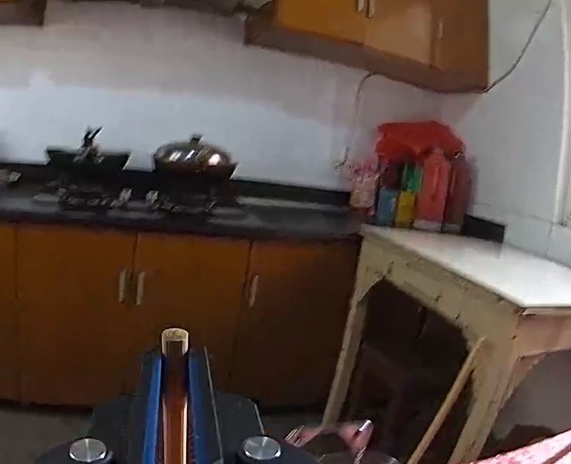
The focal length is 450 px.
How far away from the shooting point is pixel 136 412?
0.082 meters

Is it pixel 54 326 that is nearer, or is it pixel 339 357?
pixel 54 326

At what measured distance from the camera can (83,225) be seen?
1247 millimetres

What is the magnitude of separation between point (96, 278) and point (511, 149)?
1776 millimetres

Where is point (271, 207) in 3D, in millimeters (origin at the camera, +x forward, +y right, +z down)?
(1857, -54, -99)

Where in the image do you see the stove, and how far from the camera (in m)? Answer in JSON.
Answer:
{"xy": [134, 198], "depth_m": 1.499}

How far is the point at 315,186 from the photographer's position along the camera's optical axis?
6.936 ft

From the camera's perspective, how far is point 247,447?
0.073 metres

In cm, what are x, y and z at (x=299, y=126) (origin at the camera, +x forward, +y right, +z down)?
(203.0, 7.6, -47.6)

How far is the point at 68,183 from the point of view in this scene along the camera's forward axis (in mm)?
1456

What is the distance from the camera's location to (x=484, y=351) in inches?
37.14

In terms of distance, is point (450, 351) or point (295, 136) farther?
point (295, 136)

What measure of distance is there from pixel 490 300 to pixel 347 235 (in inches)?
27.38

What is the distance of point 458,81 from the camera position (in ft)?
6.360

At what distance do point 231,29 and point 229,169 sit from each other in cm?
69.2

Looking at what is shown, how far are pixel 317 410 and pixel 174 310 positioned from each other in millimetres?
750

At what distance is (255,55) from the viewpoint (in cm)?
189.3
